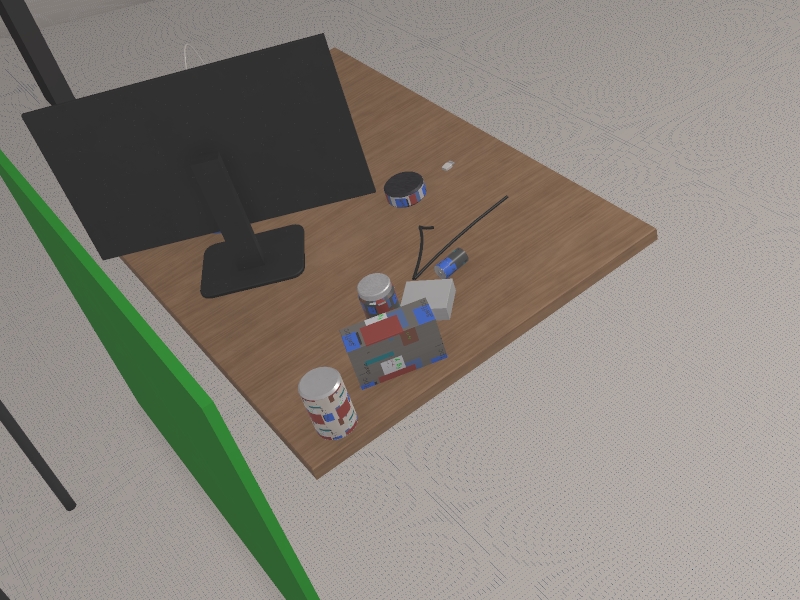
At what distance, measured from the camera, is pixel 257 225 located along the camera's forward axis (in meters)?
2.37

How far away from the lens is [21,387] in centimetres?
323.1

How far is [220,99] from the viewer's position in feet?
6.63

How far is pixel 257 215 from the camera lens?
86.56 inches

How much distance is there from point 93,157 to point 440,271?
68.8cm

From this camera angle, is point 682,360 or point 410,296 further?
point 682,360

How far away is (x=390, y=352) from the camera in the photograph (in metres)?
1.90

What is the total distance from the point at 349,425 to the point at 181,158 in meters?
0.63

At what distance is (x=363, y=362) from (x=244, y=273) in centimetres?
46.2

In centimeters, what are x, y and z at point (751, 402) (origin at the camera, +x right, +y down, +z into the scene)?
(80.6, 23.5, 253.4)

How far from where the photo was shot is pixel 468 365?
193.0cm

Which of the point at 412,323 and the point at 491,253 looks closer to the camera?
the point at 412,323

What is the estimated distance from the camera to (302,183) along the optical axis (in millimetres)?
2156

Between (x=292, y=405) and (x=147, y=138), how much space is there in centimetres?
57.5

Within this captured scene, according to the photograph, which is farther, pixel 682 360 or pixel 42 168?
pixel 42 168

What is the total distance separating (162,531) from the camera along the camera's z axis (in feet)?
8.83

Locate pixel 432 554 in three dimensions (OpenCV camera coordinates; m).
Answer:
(0.072, 0.563, 2.448)
